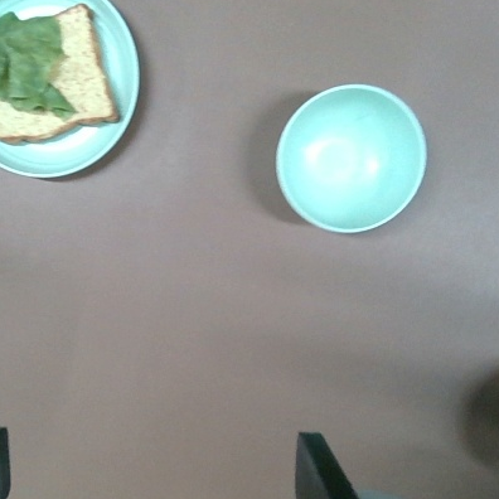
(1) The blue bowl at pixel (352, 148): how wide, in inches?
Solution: 5.3 inches
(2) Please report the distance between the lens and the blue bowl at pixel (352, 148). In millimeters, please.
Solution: 489 millimeters
